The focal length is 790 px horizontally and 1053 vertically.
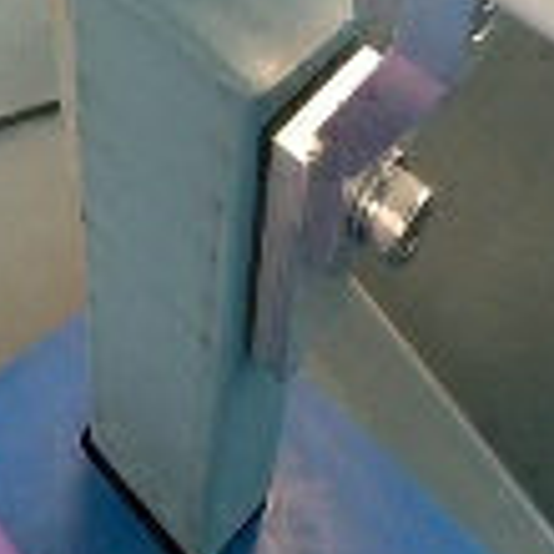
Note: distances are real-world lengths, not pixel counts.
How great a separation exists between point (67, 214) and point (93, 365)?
0.165 meters

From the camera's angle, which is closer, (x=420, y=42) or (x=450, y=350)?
(x=420, y=42)

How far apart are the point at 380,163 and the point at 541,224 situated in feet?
0.571

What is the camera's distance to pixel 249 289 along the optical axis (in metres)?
0.133

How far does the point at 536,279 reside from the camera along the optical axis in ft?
0.909

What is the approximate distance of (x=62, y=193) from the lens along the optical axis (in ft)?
1.088

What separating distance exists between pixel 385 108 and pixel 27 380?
0.127m

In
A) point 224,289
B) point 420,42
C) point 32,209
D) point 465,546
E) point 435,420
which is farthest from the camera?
point 32,209

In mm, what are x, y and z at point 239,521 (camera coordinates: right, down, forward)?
(-9, 43, 181)

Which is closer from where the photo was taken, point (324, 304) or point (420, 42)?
point (420, 42)

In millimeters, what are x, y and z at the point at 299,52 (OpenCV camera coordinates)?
(3, -23, 113)

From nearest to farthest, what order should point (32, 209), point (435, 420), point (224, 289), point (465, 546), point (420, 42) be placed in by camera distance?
1. point (420, 42)
2. point (224, 289)
3. point (465, 546)
4. point (435, 420)
5. point (32, 209)

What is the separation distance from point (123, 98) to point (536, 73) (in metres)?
0.189

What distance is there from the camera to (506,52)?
28.5cm

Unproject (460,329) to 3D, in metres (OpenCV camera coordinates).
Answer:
(0.065, 0.015, 0.297)

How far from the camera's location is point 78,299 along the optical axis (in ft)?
0.973

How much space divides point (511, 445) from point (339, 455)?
9.9 cm

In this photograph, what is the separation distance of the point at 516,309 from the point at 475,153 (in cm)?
4.4

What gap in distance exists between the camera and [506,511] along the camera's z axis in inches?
10.71

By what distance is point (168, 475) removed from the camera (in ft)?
0.550

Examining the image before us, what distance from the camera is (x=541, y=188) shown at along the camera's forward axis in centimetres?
27.6

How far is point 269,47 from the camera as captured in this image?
4.44 inches

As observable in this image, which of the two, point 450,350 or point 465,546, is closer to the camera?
point 465,546
